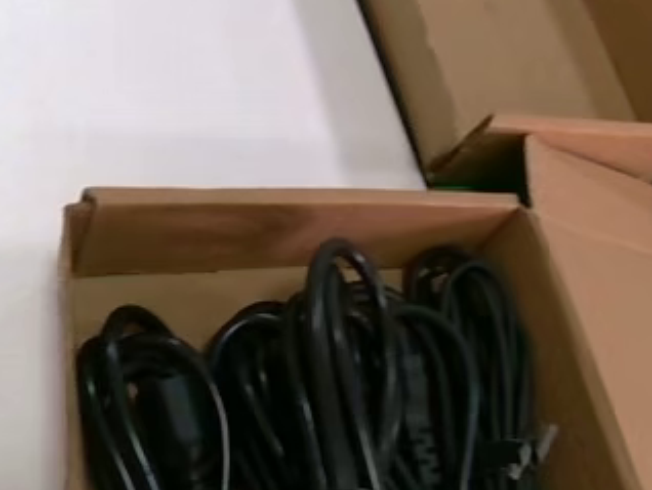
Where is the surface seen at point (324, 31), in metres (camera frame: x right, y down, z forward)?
(-0.001, -0.108, 0.420)

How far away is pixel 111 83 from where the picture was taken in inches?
13.80

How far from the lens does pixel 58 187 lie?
315mm

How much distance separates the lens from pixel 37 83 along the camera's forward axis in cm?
33.5

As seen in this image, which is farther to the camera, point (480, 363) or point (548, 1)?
point (548, 1)

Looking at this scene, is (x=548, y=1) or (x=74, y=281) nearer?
(x=74, y=281)

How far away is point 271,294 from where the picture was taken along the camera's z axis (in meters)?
0.328

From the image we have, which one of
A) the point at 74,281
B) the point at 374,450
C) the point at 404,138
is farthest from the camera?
the point at 404,138

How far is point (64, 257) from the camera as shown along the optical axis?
262 mm

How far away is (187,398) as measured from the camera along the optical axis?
262 millimetres

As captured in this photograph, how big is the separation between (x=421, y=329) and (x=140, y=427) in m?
0.119

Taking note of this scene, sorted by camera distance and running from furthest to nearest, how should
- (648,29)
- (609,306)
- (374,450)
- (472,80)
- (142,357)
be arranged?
(648,29)
(472,80)
(609,306)
(142,357)
(374,450)

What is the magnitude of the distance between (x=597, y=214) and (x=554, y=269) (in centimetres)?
7.2

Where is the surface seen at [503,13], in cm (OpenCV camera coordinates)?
(10.5, -13.7, 49.7)

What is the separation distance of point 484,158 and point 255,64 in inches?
4.60

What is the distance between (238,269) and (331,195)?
54mm

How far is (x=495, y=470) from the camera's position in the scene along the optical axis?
0.294 m

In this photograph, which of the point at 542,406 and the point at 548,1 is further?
the point at 548,1

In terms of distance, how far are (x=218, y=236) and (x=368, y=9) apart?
19.5 cm

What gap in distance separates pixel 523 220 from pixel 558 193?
37 mm

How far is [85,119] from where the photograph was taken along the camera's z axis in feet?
1.100

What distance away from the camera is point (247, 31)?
39.8 centimetres

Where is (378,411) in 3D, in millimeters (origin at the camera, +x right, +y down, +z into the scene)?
(18, 57, 275)
